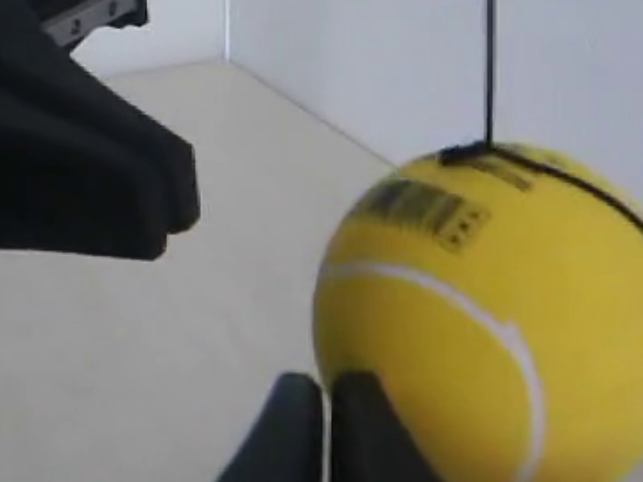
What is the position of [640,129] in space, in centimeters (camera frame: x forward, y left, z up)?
(54.7, -19.9, 6.9)

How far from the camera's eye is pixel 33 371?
513 mm

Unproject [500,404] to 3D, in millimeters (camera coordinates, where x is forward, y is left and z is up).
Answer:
(119, -24, -22)

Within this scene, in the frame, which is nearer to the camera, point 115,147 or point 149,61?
point 115,147

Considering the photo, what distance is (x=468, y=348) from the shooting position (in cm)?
11.9

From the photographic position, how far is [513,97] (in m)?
0.633

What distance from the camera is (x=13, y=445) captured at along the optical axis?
46.2 cm

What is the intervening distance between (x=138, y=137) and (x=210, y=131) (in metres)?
0.660

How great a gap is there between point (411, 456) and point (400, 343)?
2.9 cm

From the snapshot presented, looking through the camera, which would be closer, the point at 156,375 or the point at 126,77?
the point at 156,375

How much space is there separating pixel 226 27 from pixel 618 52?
1.803ft

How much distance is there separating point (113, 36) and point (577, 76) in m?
0.539

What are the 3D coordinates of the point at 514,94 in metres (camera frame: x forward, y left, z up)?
(0.630, -0.139, 0.106)

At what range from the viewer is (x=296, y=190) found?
29.01 inches

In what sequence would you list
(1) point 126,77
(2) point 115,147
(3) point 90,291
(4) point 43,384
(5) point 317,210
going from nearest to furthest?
(2) point 115,147
(4) point 43,384
(3) point 90,291
(5) point 317,210
(1) point 126,77

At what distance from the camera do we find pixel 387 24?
738mm

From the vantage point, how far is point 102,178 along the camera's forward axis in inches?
7.34

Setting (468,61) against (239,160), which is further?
(239,160)

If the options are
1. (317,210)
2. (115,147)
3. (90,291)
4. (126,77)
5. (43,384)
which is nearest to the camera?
(115,147)

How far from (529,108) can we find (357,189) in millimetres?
179

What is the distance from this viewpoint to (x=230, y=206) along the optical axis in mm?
704

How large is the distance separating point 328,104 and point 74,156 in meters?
0.681

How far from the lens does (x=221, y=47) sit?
1.006 m
